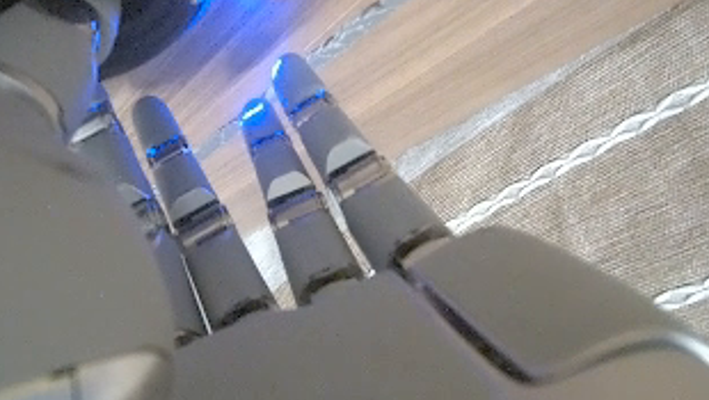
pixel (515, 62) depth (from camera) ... 0.246 meters
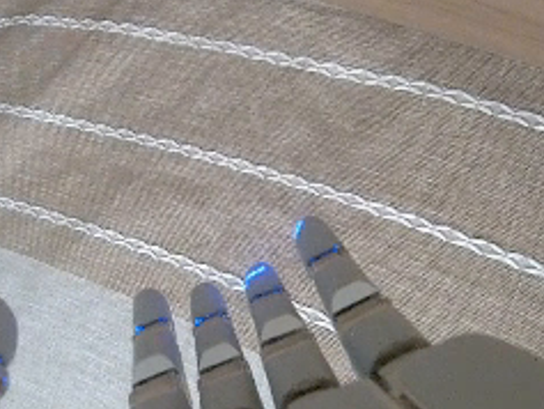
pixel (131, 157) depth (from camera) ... 0.576 meters
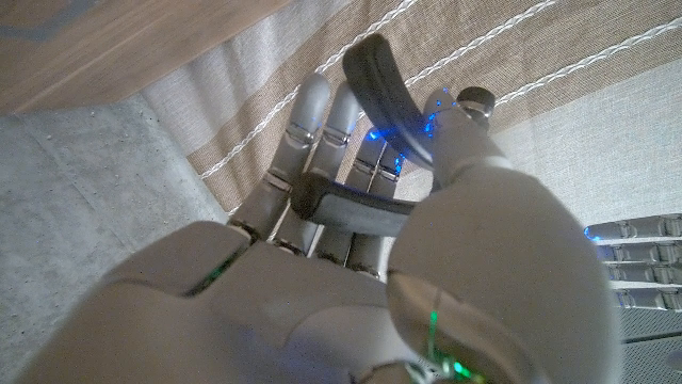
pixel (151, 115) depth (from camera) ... 0.553 meters
